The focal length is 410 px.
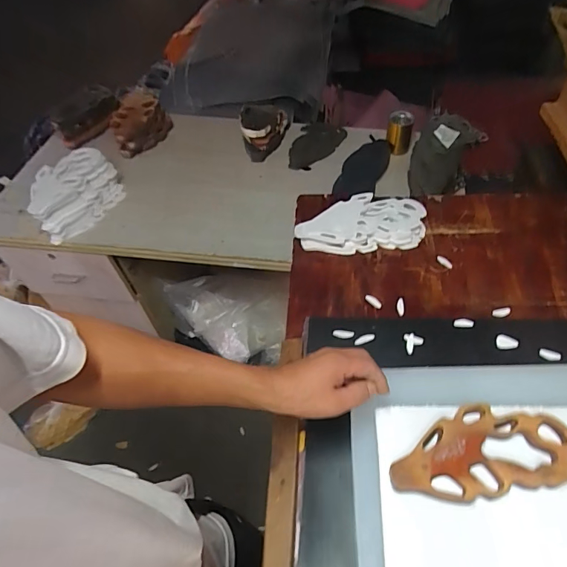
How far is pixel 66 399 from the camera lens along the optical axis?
0.411 metres

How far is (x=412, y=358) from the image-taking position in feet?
1.998

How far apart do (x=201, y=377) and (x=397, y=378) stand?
27.2 cm

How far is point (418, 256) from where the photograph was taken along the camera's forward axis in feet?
2.426

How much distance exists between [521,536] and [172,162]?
1172 mm

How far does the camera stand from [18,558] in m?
0.218

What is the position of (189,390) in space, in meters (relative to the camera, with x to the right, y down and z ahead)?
(-0.094, 0.112, 0.434)

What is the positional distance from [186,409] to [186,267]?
52.1cm

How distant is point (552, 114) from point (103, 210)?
1.060 meters

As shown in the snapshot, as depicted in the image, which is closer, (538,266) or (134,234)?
(538,266)

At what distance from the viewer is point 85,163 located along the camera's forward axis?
1.075 meters

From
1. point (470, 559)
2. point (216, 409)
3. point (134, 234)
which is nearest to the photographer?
point (470, 559)

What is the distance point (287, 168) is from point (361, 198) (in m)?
0.406

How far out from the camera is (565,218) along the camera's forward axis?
768 mm

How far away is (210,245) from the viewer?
1.020m

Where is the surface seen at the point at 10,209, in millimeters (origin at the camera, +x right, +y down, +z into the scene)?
(-653, -173, 1118)

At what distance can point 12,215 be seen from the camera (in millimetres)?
1121

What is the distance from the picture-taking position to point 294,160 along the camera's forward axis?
1179 mm

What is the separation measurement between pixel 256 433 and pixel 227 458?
0.127m

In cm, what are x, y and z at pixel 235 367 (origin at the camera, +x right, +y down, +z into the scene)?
(-4.9, 9.1, 44.4)

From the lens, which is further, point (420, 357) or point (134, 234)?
point (134, 234)

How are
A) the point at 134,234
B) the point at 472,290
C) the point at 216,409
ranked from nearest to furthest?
1. the point at 472,290
2. the point at 134,234
3. the point at 216,409

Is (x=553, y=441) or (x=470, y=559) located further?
(x=470, y=559)
